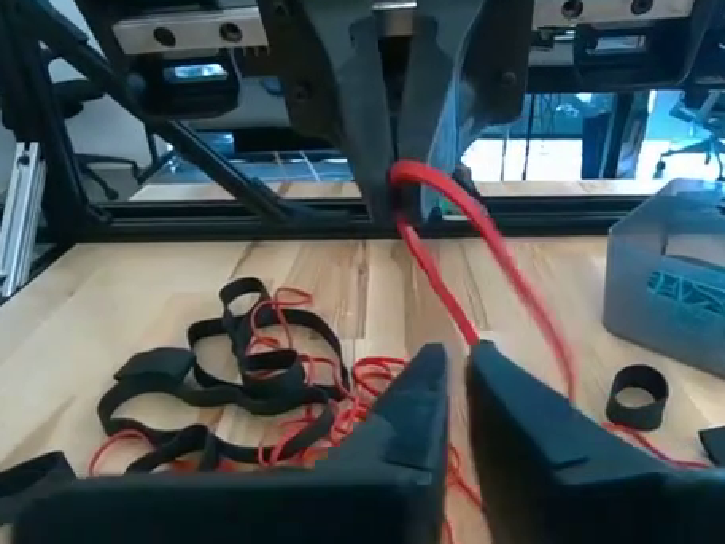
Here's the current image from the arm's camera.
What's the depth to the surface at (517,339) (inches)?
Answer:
about 15.5 inches
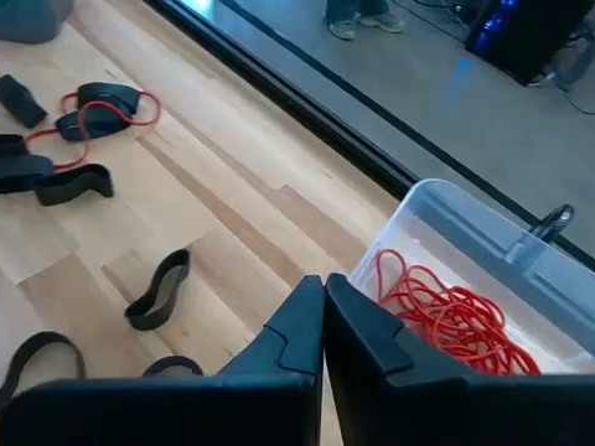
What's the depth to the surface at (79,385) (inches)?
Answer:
about 1.3 inches
